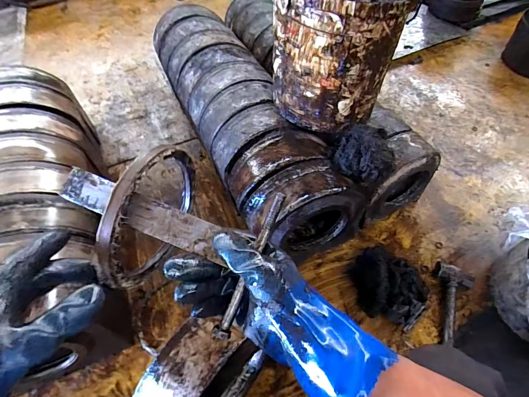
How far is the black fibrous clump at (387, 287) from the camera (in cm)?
83.7
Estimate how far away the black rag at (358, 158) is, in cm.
78.4
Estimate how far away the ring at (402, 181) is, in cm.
89.7
